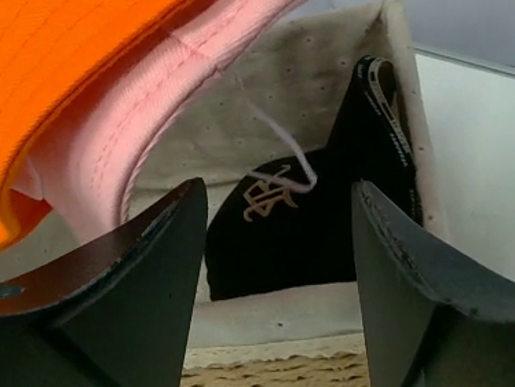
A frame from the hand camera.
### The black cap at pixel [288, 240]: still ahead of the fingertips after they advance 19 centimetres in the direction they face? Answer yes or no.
no

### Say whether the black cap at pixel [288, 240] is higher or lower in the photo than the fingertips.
lower

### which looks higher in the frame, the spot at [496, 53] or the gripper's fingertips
the spot at [496, 53]

